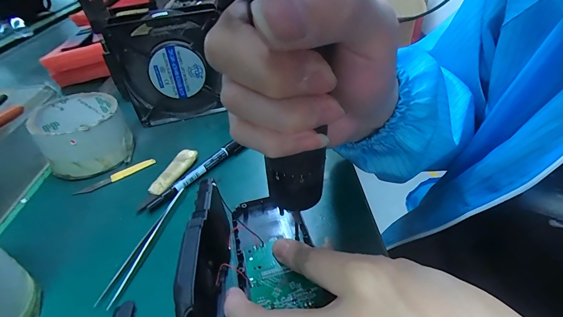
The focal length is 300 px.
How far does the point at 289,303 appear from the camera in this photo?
184 mm

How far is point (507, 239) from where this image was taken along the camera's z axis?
0.932 ft

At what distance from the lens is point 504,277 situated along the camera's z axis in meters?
0.277

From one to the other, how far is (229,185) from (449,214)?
21.6 centimetres

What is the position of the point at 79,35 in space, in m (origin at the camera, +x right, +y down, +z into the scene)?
(-0.392, -0.240, 0.586)

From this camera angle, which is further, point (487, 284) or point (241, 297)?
point (487, 284)

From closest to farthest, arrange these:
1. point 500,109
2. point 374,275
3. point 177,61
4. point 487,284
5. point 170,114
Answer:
point 374,275
point 500,109
point 487,284
point 177,61
point 170,114

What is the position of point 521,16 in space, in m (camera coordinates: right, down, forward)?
(0.176, -0.104, 0.221)

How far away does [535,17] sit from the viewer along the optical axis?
8.56 inches

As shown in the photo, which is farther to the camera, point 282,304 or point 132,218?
point 132,218

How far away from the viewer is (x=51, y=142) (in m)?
0.276

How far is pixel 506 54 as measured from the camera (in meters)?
0.238

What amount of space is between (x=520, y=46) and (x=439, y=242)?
0.190 meters

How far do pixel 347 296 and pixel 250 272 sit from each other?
86mm

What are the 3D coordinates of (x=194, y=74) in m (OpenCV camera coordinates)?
(-0.101, -0.098, 0.350)

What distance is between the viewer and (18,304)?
0.610ft

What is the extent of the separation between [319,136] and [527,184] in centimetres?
17.1

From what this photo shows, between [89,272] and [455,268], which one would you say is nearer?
[89,272]

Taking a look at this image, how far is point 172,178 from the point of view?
28.5cm

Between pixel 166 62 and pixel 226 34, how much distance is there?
0.242 m

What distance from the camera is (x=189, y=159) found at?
303mm

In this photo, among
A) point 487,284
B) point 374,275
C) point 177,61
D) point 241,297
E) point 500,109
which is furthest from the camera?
point 177,61

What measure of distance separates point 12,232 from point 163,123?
179mm
